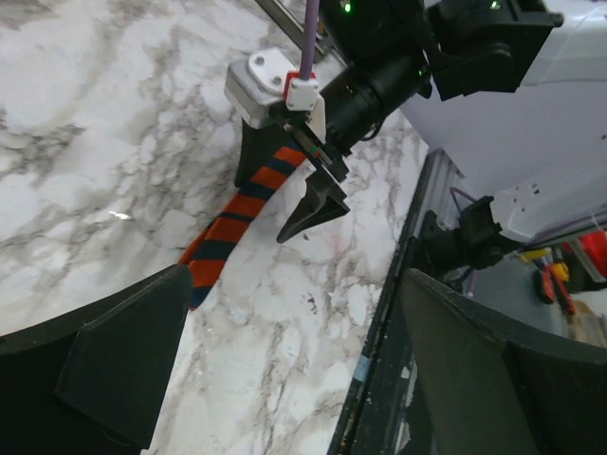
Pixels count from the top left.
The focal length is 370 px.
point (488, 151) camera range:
30.9 inches
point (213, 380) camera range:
12.7 inches
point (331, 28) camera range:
10.6 inches
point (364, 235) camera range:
21.2 inches
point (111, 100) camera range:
14.0 inches
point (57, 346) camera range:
2.9 inches
